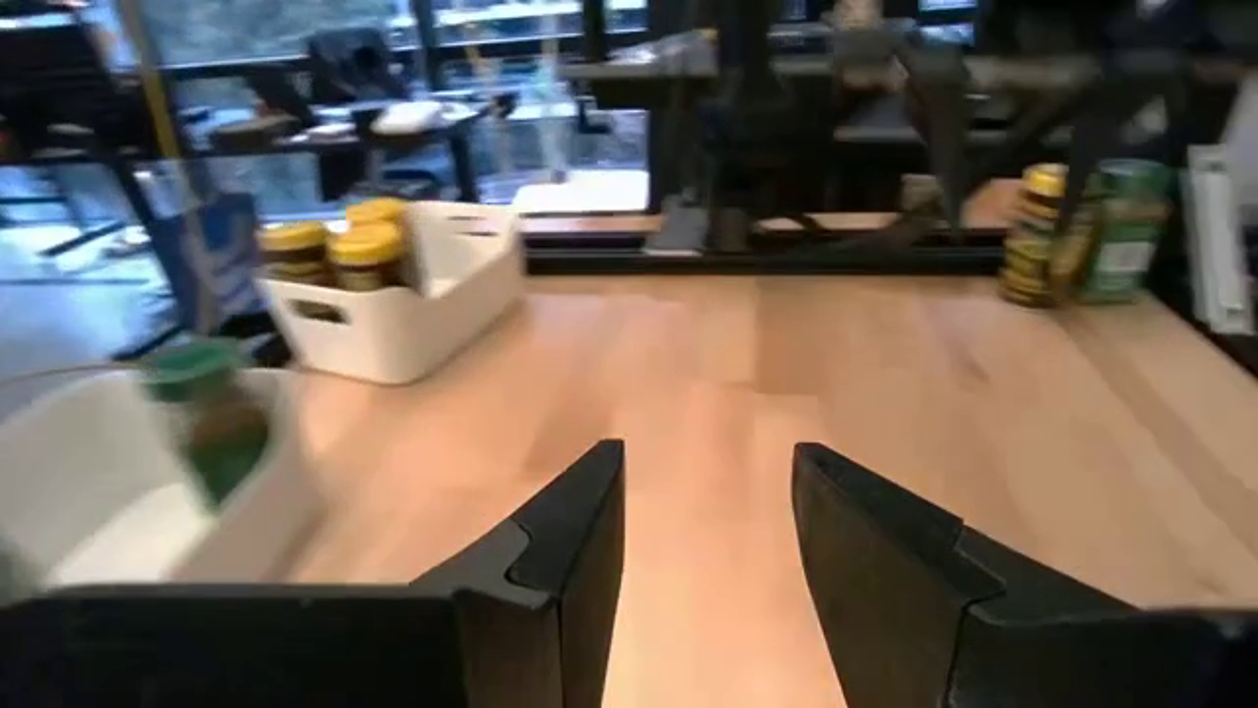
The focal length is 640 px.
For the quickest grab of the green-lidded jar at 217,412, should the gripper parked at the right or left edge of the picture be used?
left

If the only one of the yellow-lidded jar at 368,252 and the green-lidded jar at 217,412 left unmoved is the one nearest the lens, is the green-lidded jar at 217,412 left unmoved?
yes

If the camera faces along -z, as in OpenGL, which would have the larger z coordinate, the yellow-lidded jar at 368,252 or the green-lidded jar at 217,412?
the green-lidded jar

